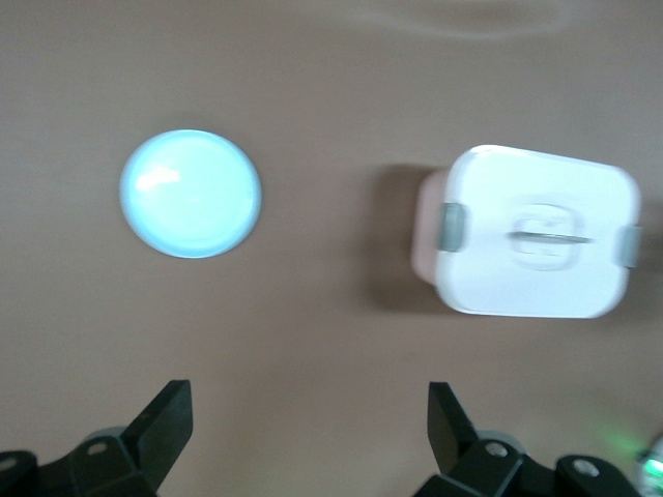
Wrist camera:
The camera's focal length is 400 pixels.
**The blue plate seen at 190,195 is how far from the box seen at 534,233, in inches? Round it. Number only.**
20

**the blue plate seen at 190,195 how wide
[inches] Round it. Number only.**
8

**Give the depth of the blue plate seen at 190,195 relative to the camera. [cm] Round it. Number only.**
60

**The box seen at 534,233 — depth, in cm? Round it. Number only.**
58

